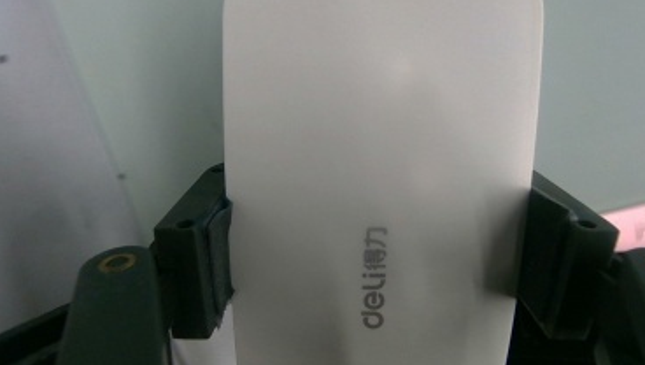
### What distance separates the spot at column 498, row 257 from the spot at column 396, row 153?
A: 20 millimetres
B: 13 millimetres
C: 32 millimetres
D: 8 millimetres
C

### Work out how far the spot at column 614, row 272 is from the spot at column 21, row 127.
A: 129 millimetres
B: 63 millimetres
A

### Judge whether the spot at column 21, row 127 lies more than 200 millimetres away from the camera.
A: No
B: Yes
A

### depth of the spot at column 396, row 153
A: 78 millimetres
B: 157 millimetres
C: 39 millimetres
A

